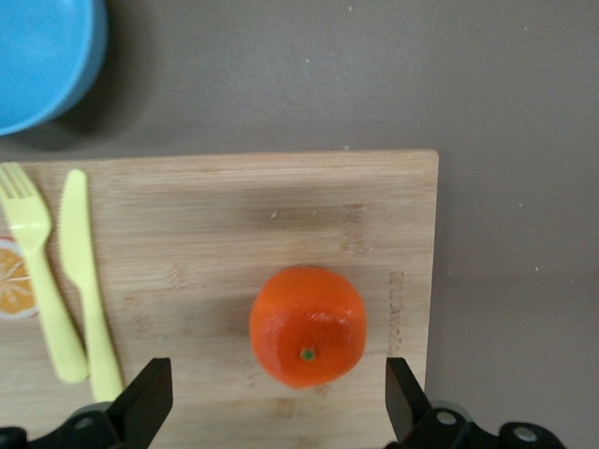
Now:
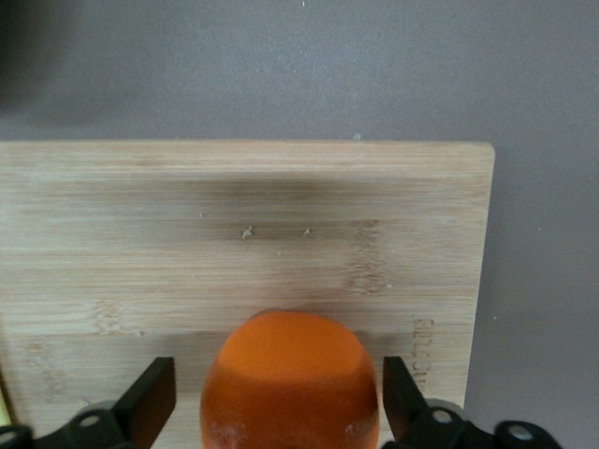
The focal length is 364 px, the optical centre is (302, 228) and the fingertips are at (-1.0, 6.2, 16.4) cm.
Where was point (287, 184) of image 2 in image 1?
[300, 182]
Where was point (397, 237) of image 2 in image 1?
[375, 215]
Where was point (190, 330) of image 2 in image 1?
[236, 284]
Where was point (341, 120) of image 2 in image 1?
[334, 136]
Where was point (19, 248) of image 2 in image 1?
[120, 230]
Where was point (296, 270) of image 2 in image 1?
[307, 240]
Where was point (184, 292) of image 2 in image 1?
[231, 257]
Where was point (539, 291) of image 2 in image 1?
[478, 251]
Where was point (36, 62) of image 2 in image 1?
[129, 104]
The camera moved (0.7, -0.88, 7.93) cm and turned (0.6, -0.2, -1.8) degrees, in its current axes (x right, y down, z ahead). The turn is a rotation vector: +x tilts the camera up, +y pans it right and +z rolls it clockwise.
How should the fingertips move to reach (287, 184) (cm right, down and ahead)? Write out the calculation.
Same point in image 1: (300, 182)
Lens distortion: small
With the camera's turn undone = (300, 182) rotated by (-0.6, 0.2, 1.8) degrees = (303, 186)
Parallax in x = 303 − 287 = 16 px
Pixels from centre = 303 − 302 = 1 px
Depth = (focal length × move right − pixels from centre × move ahead) / parallax = (364 × 0.7 − 1 × 7.93) / 16 = (254.8 − 7.93) / 16 = 246.87 / 16 = 15.4 cm
Right of the camera = (x − centre x) × depth / focal length = (287 − 302) × 15.4 / 364 = -0.6 cm
Down from the camera = (y − centre y) × depth / focal length = (184 − 228) × 15.4 / 364 = -1.9 cm
Offset = (right, down, depth) − fingertips = (-0.6, -1.9, 15.4) − (-1.0, 6.2, 16.4) = (0.4, -8.1, -1.0) cm
Would the fingertips close on that exact spot? no
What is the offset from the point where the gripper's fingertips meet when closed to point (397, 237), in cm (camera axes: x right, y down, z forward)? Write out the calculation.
Same point in image 1: (375, 215)
Lens distortion: small
With the camera's turn undone = (375, 215) rotated by (-0.6, 0.2, 1.8) degrees = (377, 221)
Parallax in x = 377 − 397 = -20 px
Pixels from centre = 377 − 302 = 75 px
Depth = (focal length × move right − pixels from centre × move ahead) / parallax = (364 × 0.7 − 75 × 7.93) / (-20) = (254.8 − 594.75) / (-20) = -339.95 / (-20) = 17.0 cm
Right of the camera = (x − centre x) × depth / focal length = (397 − 302) × 17.0 / 364 = 4.4 cm
Down from the camera = (y − centre y) × depth / focal length = (237 − 228) × 17.0 / 364 = 0.4 cm
Offset = (right, down, depth) − fingertips = (4.4, 0.4, 17.0) − (-1.0, 6.2, 16.4) = (5.4, -5.8, 0.6) cm
Would the fingertips close on that exact spot? no
